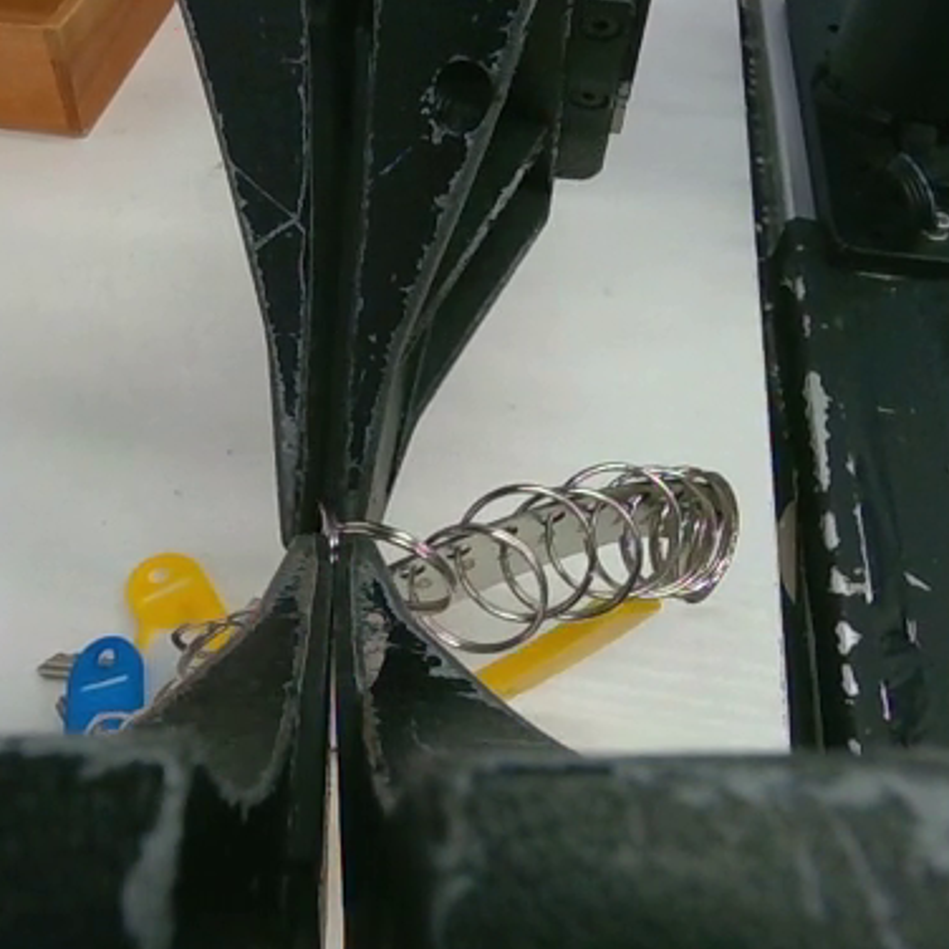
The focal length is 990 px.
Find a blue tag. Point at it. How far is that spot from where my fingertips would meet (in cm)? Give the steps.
Where the fingertips would meet: at (335, 557), depth ≈ 14.9 cm
Blue tag: at (102, 697), depth ≈ 23.9 cm
Ahead = object depth - fingertip depth = 23.9 - 14.9 = 9.0 cm
Right of the fingertips ≈ -5.8 cm
Down from the fingertips ≈ 4.6 cm
Distance = √(ahead² + right² + down²) = √(9.0² + (-5.8)² + 4.6²) = 11.7 cm
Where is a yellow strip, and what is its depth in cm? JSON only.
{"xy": [569, 644], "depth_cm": 25.1}
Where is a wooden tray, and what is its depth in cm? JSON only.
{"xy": [13, 39], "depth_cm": 37.4}
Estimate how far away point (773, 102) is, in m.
0.41
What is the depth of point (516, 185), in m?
0.16
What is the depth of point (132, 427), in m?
0.31
